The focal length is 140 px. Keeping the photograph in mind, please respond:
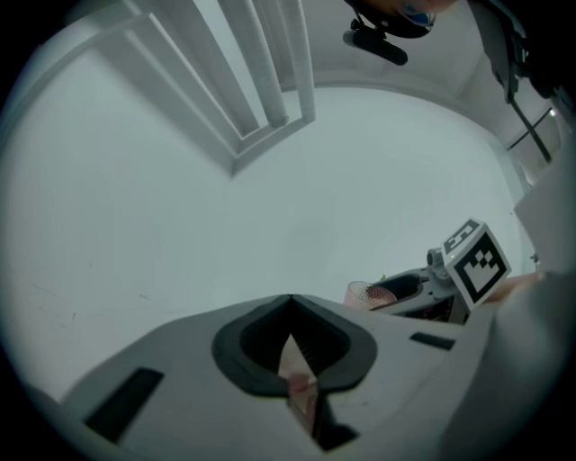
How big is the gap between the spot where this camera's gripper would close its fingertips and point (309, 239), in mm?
502

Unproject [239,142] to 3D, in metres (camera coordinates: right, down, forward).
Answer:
(-0.353, -0.613, 0.827)

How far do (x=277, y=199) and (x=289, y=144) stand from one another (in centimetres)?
37.1

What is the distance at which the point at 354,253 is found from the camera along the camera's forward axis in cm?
55.3

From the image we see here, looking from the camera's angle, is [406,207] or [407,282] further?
[406,207]

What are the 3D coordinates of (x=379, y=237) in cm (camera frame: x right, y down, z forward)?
(39.9, 3.4, 54.3)

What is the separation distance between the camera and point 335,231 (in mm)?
589

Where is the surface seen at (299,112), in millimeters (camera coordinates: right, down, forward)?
(66, -847, 794)

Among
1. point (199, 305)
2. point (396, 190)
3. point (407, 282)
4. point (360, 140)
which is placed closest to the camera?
point (407, 282)

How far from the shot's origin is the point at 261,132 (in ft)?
2.670

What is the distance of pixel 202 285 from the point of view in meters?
0.548

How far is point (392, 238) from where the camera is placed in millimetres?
528

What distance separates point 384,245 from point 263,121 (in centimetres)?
107.2

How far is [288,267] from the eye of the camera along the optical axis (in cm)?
59.8

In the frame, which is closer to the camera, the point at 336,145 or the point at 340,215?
the point at 340,215

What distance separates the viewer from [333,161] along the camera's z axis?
660 mm

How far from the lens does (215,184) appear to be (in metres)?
0.645

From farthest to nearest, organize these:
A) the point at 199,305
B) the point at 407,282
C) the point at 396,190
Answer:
the point at 396,190 → the point at 199,305 → the point at 407,282

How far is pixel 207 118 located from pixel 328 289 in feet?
3.319

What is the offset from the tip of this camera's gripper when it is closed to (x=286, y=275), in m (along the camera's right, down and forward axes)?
(-0.023, 0.151, 0.483)

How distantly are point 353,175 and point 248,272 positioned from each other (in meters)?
0.712

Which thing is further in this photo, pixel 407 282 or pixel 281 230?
pixel 281 230

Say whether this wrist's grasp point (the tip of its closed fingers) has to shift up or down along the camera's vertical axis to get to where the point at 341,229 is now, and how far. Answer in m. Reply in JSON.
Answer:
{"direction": "up", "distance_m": 0.056}

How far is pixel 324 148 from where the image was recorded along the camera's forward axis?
0.688m

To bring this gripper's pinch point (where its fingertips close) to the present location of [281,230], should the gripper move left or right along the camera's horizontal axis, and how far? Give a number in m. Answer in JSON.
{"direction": "left", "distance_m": 0.050}

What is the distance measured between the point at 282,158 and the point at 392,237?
70.8cm

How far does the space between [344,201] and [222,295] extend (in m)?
0.780
